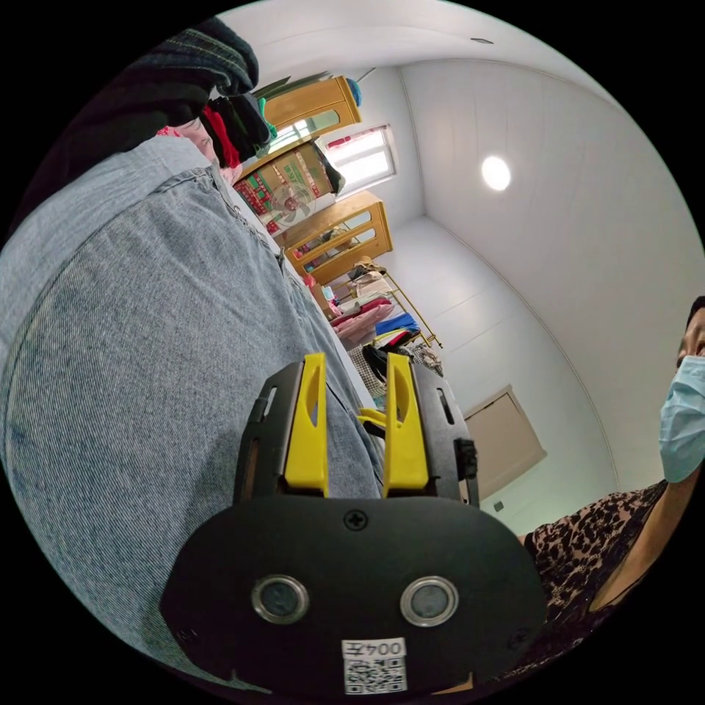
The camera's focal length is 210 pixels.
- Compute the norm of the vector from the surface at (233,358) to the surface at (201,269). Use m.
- 0.120m.
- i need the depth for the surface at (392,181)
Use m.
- 2.764m.
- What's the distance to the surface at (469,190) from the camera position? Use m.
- 2.144m.
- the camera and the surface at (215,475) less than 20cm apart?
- Yes.
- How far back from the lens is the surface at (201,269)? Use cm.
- 19.8cm.
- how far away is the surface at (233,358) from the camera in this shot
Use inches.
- 8.3in.
